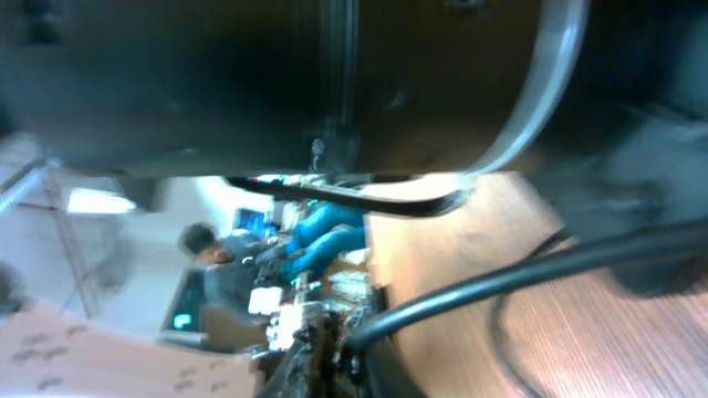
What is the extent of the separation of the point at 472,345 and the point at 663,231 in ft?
0.77

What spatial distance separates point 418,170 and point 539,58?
0.03m

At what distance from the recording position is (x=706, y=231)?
0.196ft

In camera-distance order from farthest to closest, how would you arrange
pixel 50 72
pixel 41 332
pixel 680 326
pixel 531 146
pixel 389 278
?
pixel 389 278 → pixel 41 332 → pixel 680 326 → pixel 531 146 → pixel 50 72

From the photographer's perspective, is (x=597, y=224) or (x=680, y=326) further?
(x=680, y=326)

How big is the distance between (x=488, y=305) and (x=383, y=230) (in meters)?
0.31

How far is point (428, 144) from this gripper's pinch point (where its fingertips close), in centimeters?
5.4

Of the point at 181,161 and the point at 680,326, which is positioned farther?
the point at 680,326

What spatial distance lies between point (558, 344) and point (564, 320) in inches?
0.56

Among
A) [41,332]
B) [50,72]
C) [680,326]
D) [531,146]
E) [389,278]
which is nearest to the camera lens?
[50,72]

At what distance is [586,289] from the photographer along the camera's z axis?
183mm

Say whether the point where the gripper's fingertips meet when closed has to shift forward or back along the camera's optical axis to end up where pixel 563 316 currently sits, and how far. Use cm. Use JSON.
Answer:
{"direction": "forward", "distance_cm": 10.0}

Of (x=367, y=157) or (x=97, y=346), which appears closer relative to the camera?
(x=367, y=157)

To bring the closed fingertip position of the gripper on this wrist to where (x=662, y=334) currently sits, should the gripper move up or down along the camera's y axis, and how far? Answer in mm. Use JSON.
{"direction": "down", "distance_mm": 21}

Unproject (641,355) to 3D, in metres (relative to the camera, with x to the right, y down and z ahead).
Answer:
(0.124, 0.068, 0.152)

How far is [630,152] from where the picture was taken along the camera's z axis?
0.236 ft

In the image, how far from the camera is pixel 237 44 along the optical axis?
0.05 m

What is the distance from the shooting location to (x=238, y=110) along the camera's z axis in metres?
0.06

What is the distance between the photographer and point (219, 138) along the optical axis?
61 mm

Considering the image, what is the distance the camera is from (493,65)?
6.0cm

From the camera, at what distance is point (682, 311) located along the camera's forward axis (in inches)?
5.51

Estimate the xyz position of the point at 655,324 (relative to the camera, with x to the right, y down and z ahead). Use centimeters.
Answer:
(12.7, 5.3, 14.8)

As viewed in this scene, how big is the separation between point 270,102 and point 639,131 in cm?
7.1

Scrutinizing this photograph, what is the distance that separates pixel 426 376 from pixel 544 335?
0.16 metres

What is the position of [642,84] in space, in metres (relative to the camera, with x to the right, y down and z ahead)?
(0.054, -0.021, 0.067)

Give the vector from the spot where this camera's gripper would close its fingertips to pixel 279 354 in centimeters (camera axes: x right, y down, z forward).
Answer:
(-7.1, 12.2, 26.2)

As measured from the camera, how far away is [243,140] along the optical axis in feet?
0.20
